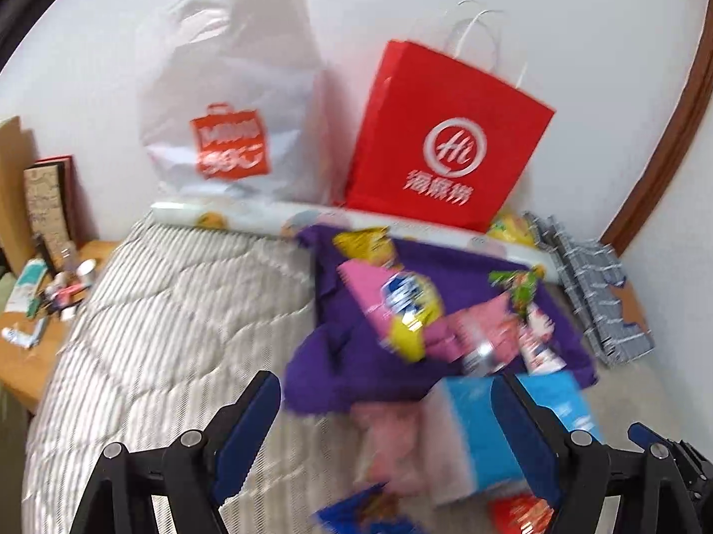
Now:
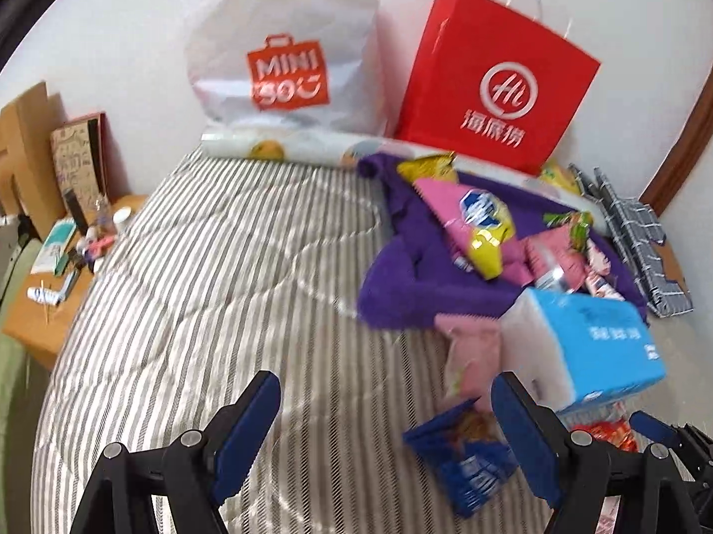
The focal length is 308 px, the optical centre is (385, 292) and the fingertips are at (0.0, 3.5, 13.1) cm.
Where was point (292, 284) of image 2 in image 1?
[226, 369]
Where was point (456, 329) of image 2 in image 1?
[372, 417]
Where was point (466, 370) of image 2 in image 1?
[376, 458]
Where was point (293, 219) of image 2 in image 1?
[231, 299]
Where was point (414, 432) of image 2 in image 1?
[327, 511]
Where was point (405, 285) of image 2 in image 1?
[324, 376]
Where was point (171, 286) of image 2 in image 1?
[124, 365]
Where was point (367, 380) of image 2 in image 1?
[289, 462]
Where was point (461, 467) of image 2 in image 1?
out of view
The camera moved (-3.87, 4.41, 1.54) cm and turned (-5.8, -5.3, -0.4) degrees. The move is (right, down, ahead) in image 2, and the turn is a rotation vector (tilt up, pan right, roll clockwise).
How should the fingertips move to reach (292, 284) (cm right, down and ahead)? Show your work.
In image 1: (226, 369)
Lens distortion: too large to triangulate
Depth: about 21.8 cm
Right of the camera: about -6.8 cm
Down from the camera: about -0.6 cm
Offset = (right, down, depth) - fingertips = (-6.8, -0.6, 21.8) - (0.0, 3.5, 13.1) = (-6.8, -4.1, 8.7) cm
Between the fingers? no
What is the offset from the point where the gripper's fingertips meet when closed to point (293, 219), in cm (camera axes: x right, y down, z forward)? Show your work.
In image 1: (231, 299)
Lens distortion: too large to triangulate
Depth: about 26.6 cm
Right of the camera: about -8.4 cm
Down from the camera: about -6.6 cm
Offset = (right, down, depth) - fingertips = (-8.4, -6.6, 26.6) - (0.0, 3.5, 13.1) = (-8.4, -10.1, 13.5) cm
Between the fingers? no
